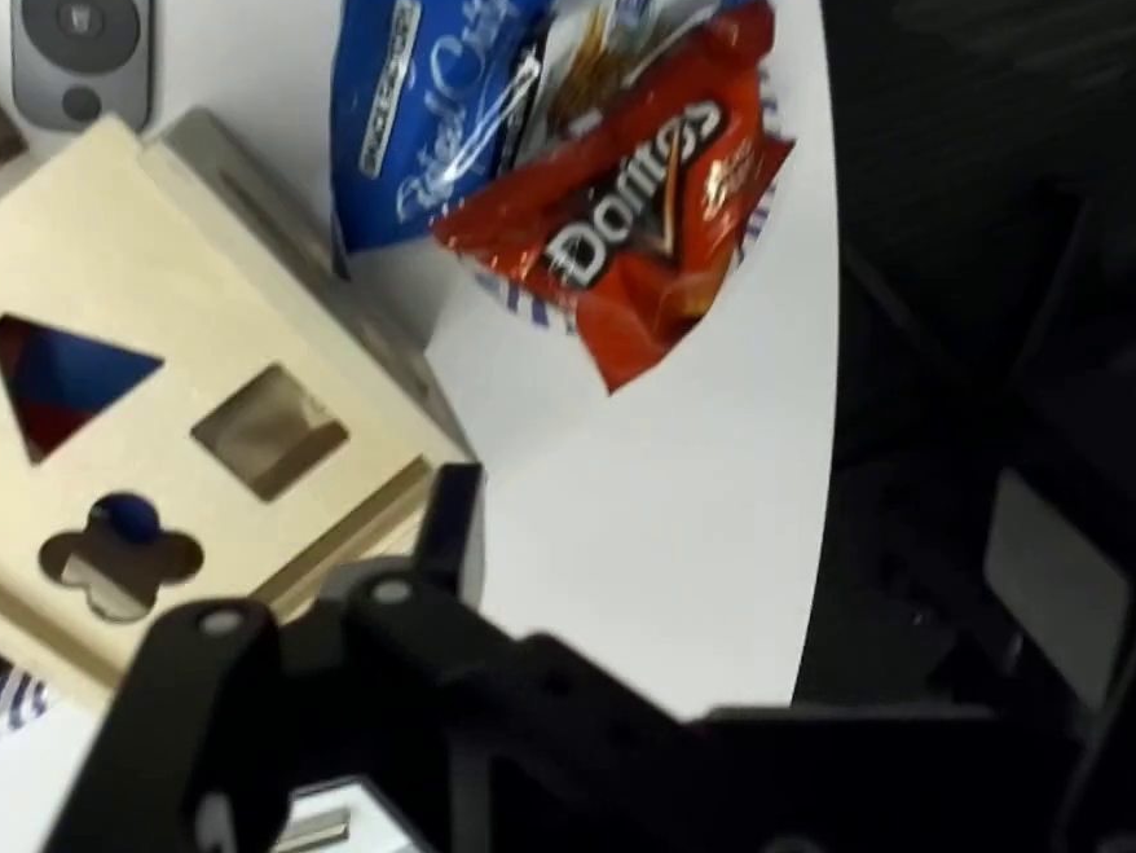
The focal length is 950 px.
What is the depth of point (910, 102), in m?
1.314
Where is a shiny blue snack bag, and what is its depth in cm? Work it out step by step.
Location: (426, 91)
Edge pixels: (331, 75), (512, 98)
Size in the image = √((512 − 331)² + (98 − 75)²) = 182 px
Actual size ≈ 6.1 cm
Distance = focal length × actual size ÷ size in the image = 950 × 6.1 ÷ 182 = 31.8 cm
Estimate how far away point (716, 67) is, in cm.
31.7
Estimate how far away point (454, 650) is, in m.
0.100
